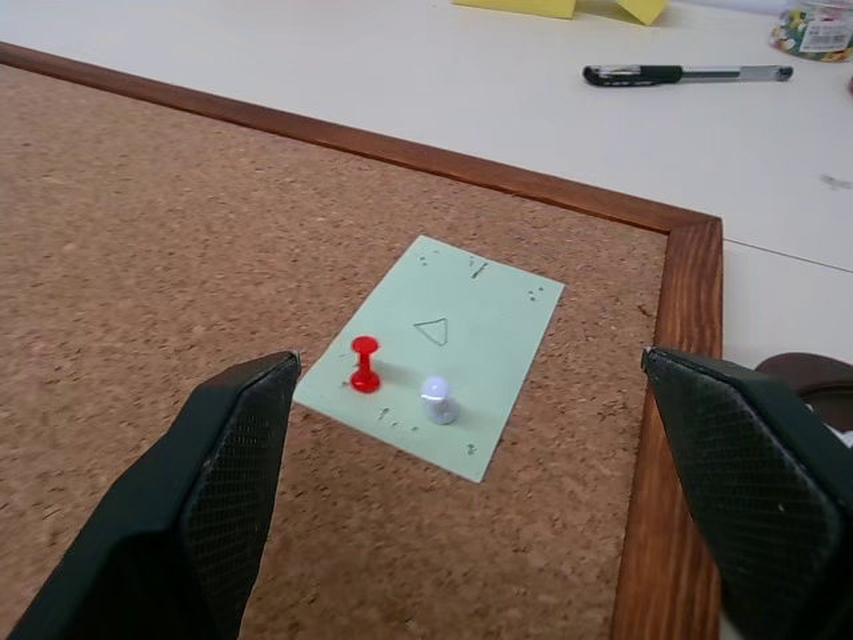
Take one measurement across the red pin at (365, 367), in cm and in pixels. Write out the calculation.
Actual size: about 1.4 cm
Opposite edges: (365, 336), (365, 392)
Size in pixels = 392 - 336 = 56 px
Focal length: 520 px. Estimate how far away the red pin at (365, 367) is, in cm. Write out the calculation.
Depth = focal length * actual size / size in pixels = 520 * 1.4 / 56 = 13.0 cm
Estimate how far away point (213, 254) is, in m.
0.166
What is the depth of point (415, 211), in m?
0.189
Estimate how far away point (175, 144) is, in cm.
21.6
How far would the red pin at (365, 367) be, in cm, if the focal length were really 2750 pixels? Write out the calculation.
Depth = focal length * actual size / size in pixels = 2750 * 1.4 / 56 = 68.7 cm
